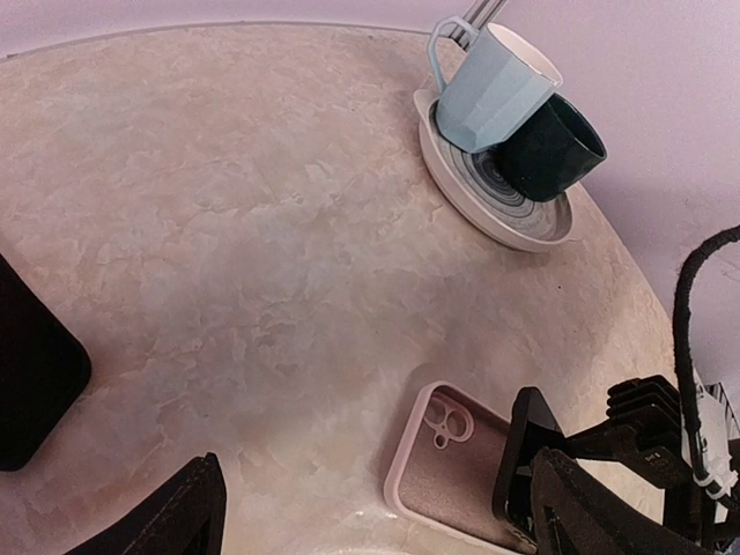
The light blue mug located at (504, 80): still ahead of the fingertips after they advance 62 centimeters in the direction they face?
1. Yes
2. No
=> 2. No
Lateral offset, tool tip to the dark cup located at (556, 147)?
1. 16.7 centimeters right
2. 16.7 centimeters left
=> 1. 16.7 centimeters right
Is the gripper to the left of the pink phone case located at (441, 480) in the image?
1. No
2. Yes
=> 2. Yes
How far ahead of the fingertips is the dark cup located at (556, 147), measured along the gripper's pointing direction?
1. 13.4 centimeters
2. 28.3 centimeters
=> 2. 28.3 centimeters
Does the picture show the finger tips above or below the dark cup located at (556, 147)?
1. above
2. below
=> 2. below
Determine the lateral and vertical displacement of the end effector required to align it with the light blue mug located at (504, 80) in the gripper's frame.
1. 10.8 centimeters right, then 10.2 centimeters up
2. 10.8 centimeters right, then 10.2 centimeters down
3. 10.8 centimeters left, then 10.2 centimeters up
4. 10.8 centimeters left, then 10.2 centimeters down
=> 1. 10.8 centimeters right, then 10.2 centimeters up
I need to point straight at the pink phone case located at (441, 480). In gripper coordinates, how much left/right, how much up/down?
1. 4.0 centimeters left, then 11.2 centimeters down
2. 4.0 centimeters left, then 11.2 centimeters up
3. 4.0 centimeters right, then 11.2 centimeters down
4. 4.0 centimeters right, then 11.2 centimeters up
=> 3. 4.0 centimeters right, then 11.2 centimeters down
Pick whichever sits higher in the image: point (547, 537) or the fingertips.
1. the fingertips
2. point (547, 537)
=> 1. the fingertips
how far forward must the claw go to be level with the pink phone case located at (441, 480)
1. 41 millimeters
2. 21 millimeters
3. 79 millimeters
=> 3. 79 millimeters
